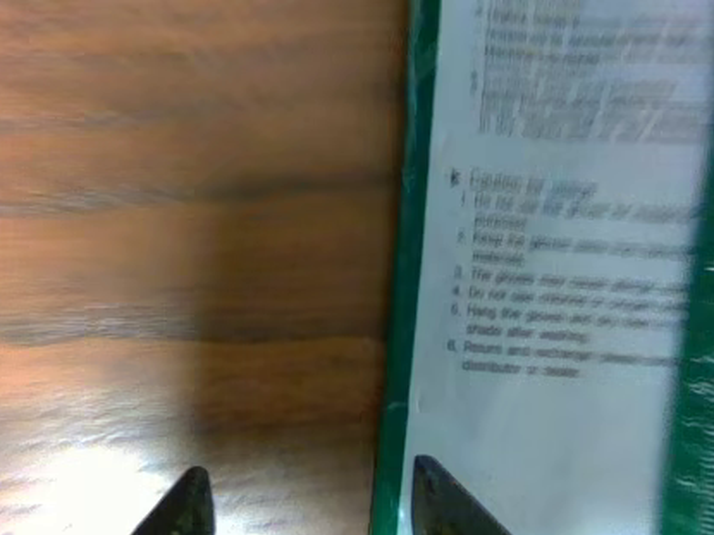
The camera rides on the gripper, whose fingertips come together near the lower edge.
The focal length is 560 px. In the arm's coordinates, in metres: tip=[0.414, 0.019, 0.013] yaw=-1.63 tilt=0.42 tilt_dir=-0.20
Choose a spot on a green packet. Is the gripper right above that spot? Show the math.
Green packet: at (616, 482)
Going straight down, the gripper lands at: (292, 474)
Error right in the image ≈ 0.062 m
Error up in the image ≈ 0.002 m
Image right, in the arm's axes = (cos(yaw), sin(yaw)) = (cos(-1.63), sin(-1.63)) = (-0.059, -0.998)
Image up, in the arm's axes = (-sin(yaw), cos(yaw)) = (0.998, -0.059)
Move = error right * image right + error up * image up = 0.062 * (-0.059, -0.998) + 0.002 * (0.998, -0.059) = (-0.002, -0.062) m
New position = tip + move = (0.414, 0.019) + (-0.002, -0.062) = (0.412, -0.043) m
Distance to move = sqrt((-0.002)^2 + (-0.062)^2) = 0.062 m
Lined up (within 0.02 m)? 0.062 >= 0.02, so no
